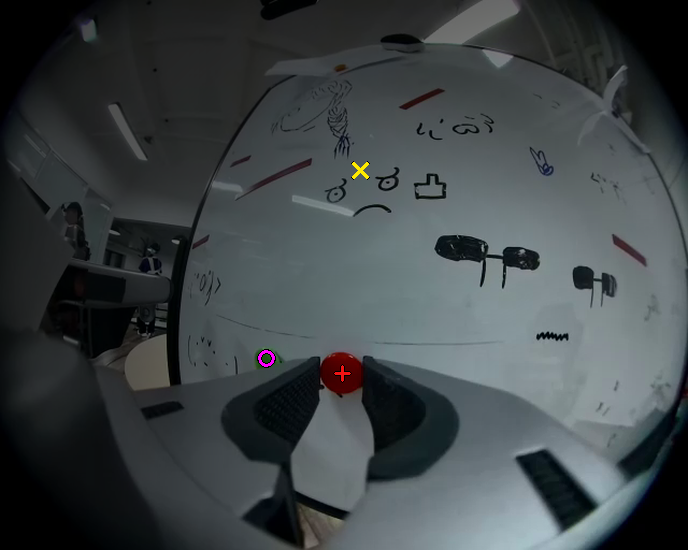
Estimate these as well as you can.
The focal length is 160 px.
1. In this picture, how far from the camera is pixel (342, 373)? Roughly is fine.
Its depth is about 0.10 meters.
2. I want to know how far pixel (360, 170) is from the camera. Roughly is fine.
About 0.13 meters.
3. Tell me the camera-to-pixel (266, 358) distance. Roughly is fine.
Roughly 0.12 meters from the viewpoint.
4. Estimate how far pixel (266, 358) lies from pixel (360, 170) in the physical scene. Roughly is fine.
Straight line: 0.19 meters.
